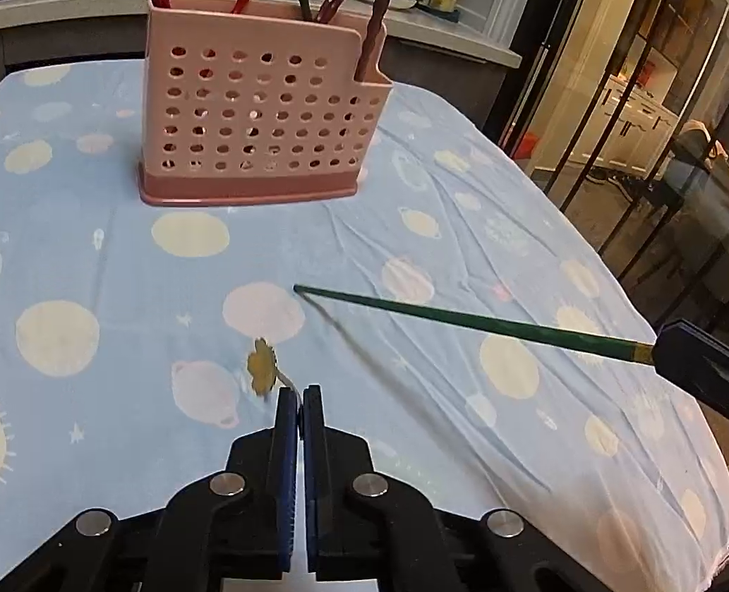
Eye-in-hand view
### Depth reading at point (509,37)?
Options: 176.5 centimeters | 104.6 centimeters
104.6 centimeters

### Depth order question: does point (507,118) come after point (312,179) going away from the camera?
Options: No | Yes
Yes

### How far is point (17,332) from me, looking through this camera?
Options: 18.3 centimeters | 29.2 centimeters | 7.2 centimeters | 11.4 centimeters
18.3 centimeters

### Depth estimate for point (174,172), please.
Options: 27.8 centimeters | 75.6 centimeters | 16.9 centimeters | 45.9 centimeters
27.8 centimeters

### How far would I have to move to get from point (509,37) to point (312,179) in a straight line?
Options: 106.6 centimeters | 28.1 centimeters | 207.5 centimeters | 54.8 centimeters
106.6 centimeters

### Tell me the distance between point (110,63) and point (359,301).
Options: 43.2 centimeters | 10.5 centimeters | 27.0 centimeters | 16.8 centimeters
43.2 centimeters

### Give me the range from the camera to point (110,63).
Options: 14.5 centimeters | 68.3 centimeters | 40.7 centimeters | 24.3 centimeters
40.7 centimeters

